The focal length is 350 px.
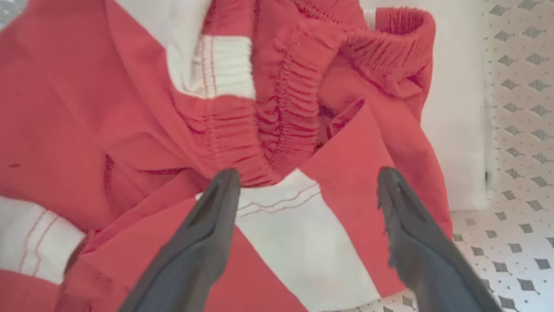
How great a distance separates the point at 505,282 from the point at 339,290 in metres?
0.087

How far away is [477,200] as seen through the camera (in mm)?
199

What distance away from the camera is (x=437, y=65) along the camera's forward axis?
172mm

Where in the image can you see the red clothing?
(77, 103)

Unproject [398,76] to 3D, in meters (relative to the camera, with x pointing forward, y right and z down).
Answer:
(0.151, 0.054, -0.036)

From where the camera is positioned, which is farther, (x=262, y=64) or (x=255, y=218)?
(x=255, y=218)

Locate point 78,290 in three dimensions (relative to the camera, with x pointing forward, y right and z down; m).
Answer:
(0.170, -0.090, 0.061)

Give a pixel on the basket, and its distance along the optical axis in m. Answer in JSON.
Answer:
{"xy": [541, 103], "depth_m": 0.147}

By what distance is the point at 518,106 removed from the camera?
160 millimetres

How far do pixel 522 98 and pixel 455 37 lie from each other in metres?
0.045

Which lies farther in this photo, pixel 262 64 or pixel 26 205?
pixel 26 205

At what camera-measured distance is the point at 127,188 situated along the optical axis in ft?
0.542

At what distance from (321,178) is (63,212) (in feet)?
0.378

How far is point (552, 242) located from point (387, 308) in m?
0.091

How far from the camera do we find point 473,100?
17.7cm

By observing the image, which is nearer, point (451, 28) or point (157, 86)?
point (157, 86)

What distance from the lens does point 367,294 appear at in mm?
184

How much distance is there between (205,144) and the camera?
0.452 ft

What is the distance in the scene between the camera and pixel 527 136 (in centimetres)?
16.1
